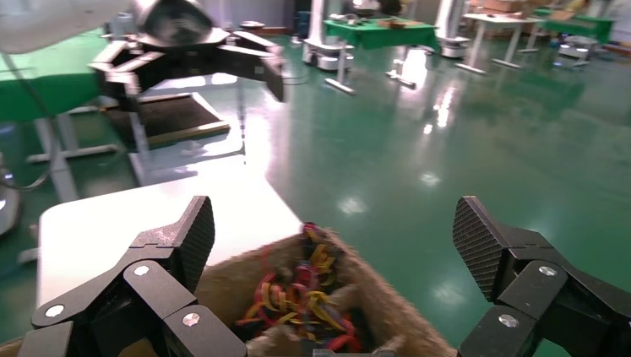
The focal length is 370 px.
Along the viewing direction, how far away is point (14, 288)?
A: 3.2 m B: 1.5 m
B: 1.5 m
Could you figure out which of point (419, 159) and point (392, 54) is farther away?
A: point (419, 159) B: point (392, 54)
B: point (392, 54)
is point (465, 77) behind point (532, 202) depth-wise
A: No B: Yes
B: Yes
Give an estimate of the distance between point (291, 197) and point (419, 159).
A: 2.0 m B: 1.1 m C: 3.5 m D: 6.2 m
B: 1.1 m
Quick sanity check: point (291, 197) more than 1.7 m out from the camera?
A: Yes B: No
A: Yes
